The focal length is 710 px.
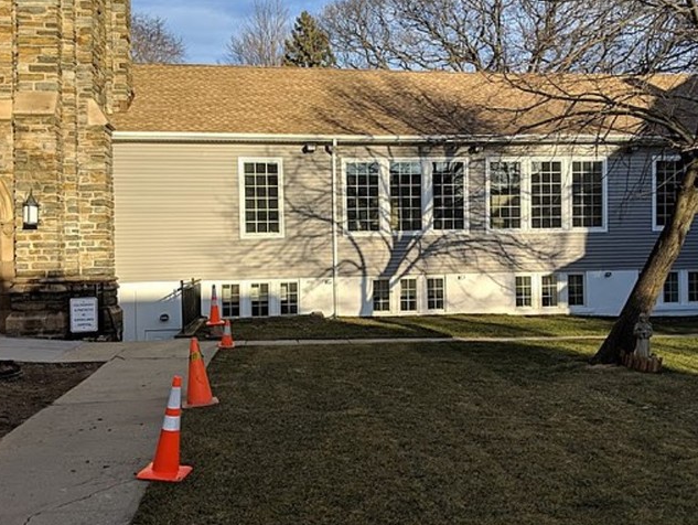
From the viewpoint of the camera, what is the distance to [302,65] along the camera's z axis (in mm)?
37444

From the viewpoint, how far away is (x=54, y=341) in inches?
495

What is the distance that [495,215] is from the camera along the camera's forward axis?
16.6 metres

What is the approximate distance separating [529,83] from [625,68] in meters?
1.57

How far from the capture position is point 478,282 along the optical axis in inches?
653

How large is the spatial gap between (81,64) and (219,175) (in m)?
3.59

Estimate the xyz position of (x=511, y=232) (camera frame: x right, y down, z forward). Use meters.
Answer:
(3.82, -0.72, 16.63)

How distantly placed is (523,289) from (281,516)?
44.1ft

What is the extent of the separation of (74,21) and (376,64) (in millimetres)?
22420

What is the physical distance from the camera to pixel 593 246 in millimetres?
16871

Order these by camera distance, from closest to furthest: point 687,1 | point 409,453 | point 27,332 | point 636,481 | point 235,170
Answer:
1. point 636,481
2. point 409,453
3. point 687,1
4. point 27,332
5. point 235,170

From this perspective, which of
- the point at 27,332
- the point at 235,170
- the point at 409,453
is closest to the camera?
the point at 409,453

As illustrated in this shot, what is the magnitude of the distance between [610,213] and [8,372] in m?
13.4

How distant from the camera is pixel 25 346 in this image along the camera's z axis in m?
11.7

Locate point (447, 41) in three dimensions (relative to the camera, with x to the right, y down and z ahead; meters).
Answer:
(4.12, -9.27, 29.62)

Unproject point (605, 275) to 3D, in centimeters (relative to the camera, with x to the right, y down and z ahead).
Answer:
(617, 30, 1690)

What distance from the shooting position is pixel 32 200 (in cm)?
1277

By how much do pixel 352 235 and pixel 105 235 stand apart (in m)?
5.32

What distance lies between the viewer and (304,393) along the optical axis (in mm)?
7870

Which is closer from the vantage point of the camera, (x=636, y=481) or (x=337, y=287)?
(x=636, y=481)

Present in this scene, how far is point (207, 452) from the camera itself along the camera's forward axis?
5.64 m

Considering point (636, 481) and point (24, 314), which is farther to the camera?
point (24, 314)

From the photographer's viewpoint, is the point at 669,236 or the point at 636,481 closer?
the point at 636,481
